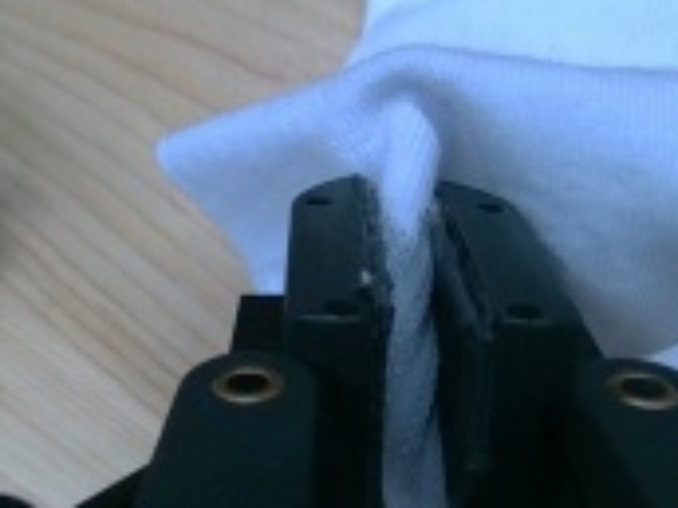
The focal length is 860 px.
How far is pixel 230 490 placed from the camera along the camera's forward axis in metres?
0.058

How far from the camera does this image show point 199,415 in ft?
0.217

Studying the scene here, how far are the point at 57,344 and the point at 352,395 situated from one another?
13.0 centimetres

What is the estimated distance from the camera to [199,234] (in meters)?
0.199

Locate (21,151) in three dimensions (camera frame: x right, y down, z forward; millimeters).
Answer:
(-83, -27, 221)

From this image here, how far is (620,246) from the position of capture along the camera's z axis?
0.112 metres

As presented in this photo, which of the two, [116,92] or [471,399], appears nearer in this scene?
[471,399]

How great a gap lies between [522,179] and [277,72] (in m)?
0.116

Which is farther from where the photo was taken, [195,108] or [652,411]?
[195,108]

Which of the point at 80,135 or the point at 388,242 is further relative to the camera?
the point at 80,135

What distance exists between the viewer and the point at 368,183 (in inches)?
4.32

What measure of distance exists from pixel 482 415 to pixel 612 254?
4.6 centimetres

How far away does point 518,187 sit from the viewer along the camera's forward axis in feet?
0.380

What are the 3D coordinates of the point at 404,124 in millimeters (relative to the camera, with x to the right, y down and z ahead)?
(8, -17, 110)

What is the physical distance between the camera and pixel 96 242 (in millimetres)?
203

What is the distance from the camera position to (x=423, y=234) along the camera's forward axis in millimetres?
102

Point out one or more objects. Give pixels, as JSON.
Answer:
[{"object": "cloth", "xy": [557, 49]}]

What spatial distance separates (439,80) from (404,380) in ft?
0.135
